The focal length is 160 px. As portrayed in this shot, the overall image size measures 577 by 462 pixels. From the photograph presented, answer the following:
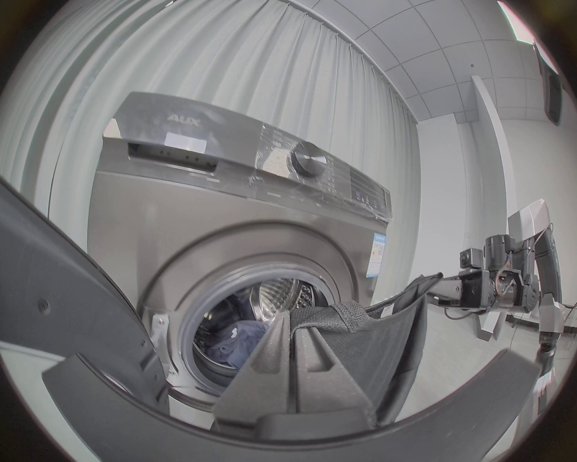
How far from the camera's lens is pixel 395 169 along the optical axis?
1.436 metres

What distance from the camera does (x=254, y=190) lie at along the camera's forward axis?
0.201m

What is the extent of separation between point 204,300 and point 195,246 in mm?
76

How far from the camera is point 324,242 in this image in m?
0.280

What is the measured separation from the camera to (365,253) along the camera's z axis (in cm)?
33.3

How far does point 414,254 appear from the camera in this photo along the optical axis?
193.6cm

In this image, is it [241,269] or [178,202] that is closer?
[178,202]

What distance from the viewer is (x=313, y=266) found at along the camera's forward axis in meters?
0.280

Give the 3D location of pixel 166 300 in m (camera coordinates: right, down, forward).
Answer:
(-0.168, 0.095, 0.169)

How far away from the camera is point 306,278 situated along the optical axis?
26.3cm

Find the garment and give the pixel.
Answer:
[373, 348]

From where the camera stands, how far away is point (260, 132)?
198 millimetres

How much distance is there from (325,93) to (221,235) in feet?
4.246

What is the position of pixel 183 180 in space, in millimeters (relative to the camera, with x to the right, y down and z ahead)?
(-125, -60, 160)

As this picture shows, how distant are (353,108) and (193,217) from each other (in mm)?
1509

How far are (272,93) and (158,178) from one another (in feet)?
3.124

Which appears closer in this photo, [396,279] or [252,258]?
[252,258]
